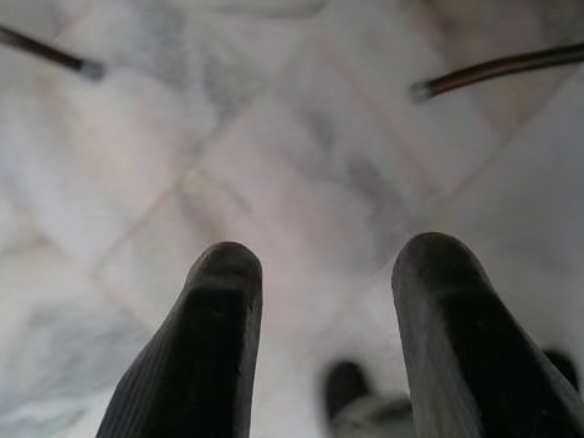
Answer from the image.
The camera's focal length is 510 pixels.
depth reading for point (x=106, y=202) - 669 millimeters
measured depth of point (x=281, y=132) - 675 millimeters
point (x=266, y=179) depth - 667 millimeters
